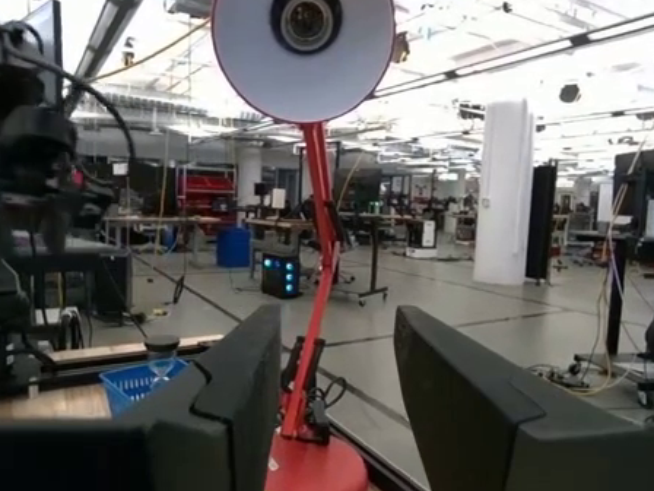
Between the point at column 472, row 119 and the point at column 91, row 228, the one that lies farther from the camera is the point at column 472, row 119.
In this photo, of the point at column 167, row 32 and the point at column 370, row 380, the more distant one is the point at column 167, row 32.
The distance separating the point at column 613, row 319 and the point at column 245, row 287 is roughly 3.28m.
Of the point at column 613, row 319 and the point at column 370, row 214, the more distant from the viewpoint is the point at column 370, row 214.
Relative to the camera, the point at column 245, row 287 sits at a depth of 5.00m.
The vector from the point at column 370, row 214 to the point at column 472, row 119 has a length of 1.61m.
